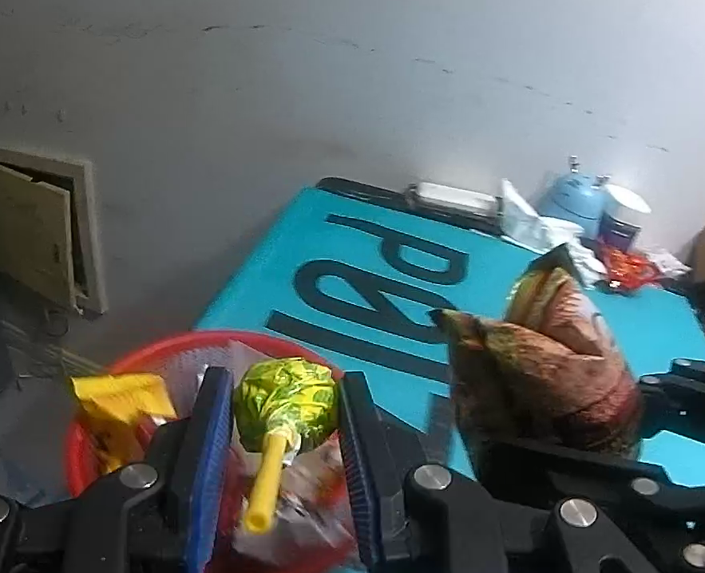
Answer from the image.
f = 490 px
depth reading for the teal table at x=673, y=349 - 498 mm
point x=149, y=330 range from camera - 987 mm
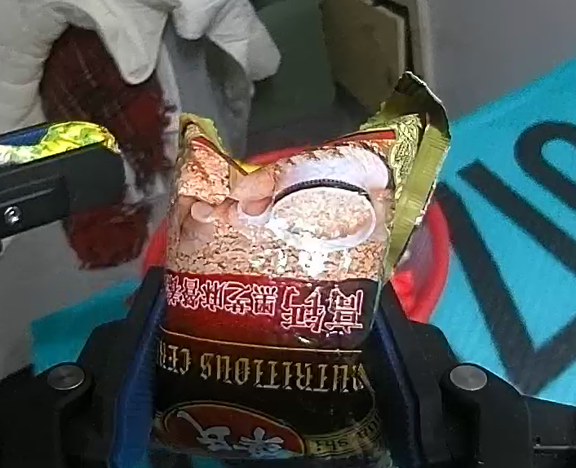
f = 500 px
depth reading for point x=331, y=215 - 90 mm
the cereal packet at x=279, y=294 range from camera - 85 mm
